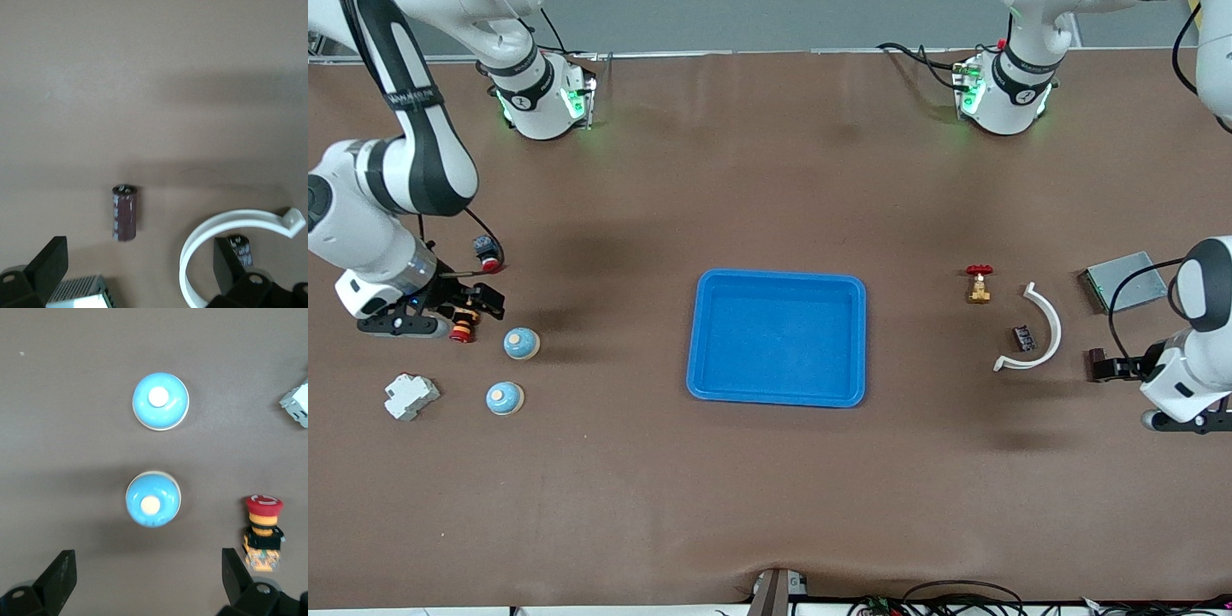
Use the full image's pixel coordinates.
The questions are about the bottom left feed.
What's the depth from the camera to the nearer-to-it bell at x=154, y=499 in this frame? Its depth is about 26.1 centimetres.
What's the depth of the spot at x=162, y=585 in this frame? Its depth is about 30.5 centimetres.
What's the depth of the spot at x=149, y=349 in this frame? Its depth is about 28.4 centimetres.
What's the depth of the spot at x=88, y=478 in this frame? Its depth is about 30.4 centimetres.
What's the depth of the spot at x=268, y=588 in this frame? Its depth is about 10.0 centimetres.
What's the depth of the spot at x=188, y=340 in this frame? Its depth is about 27.9 centimetres.
